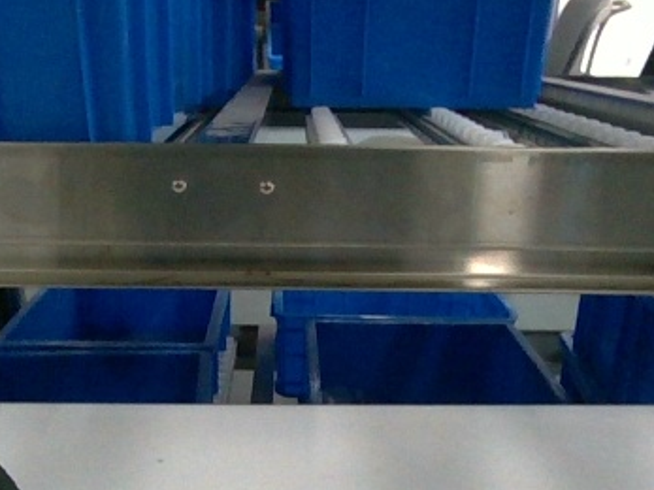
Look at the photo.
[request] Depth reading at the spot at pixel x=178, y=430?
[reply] Approx. 0.518 meters.
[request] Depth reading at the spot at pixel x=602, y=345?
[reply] Approx. 0.990 meters.
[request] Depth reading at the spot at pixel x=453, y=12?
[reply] Approx. 0.967 meters.
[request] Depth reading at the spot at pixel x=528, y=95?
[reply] Approx. 1.010 meters.
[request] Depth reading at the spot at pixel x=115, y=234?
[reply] Approx. 0.503 meters.
